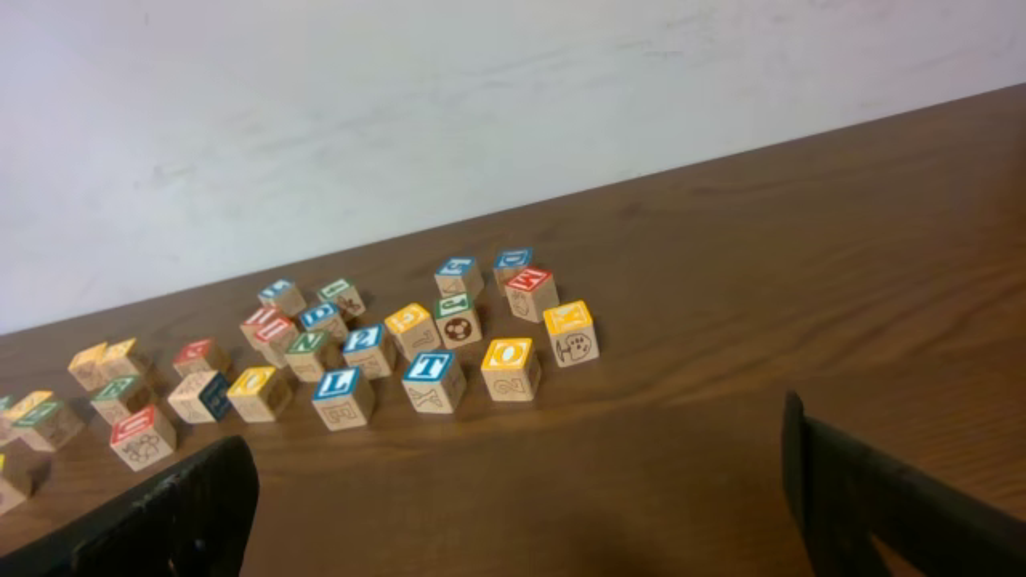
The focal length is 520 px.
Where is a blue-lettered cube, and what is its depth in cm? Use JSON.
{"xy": [433, 379], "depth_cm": 34.1}
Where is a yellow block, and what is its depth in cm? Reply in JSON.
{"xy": [507, 355], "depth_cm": 34.3}
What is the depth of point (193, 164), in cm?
59.2
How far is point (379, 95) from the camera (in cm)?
55.6
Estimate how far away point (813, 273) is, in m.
0.380
